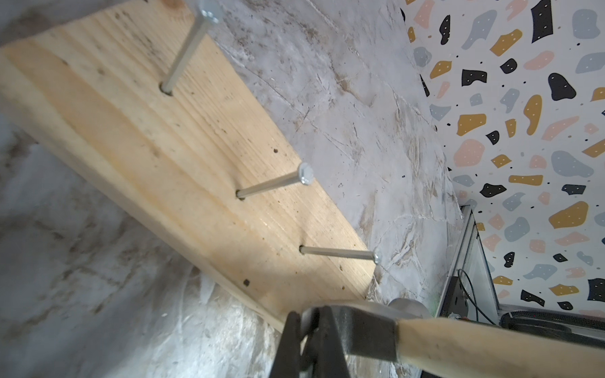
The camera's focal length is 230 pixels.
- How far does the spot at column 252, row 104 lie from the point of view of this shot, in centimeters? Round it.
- 12 centimeters
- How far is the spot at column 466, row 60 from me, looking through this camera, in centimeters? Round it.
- 45 centimeters
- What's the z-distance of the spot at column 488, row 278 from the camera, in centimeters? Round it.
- 56 centimeters
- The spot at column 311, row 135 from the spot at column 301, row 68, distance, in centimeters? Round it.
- 6 centimeters
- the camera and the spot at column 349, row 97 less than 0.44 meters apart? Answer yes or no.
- Yes
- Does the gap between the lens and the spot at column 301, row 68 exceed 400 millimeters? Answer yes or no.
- No
